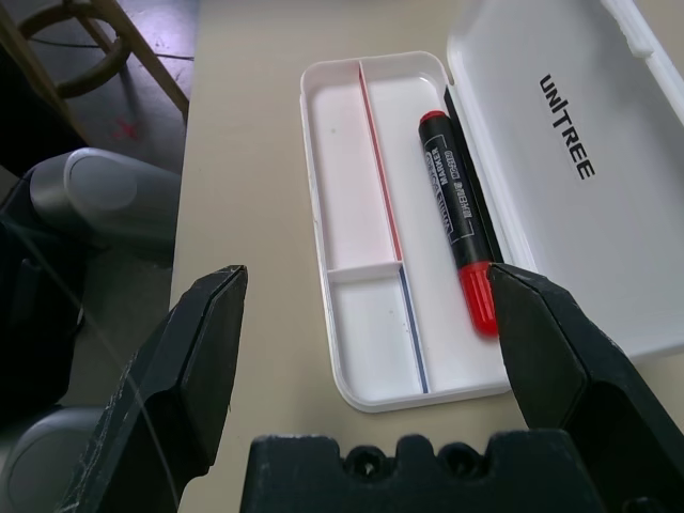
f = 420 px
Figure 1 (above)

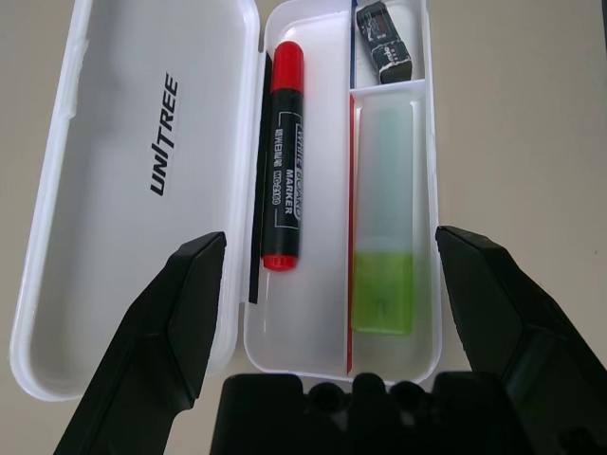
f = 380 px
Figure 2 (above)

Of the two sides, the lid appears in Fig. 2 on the left.
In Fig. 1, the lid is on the right.
